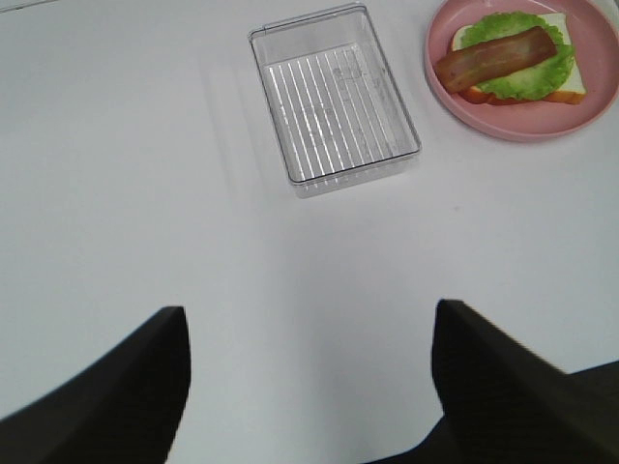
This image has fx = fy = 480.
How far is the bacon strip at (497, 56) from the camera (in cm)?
49.6
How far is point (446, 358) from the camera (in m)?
0.111
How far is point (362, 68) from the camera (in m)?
0.549
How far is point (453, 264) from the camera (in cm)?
46.6
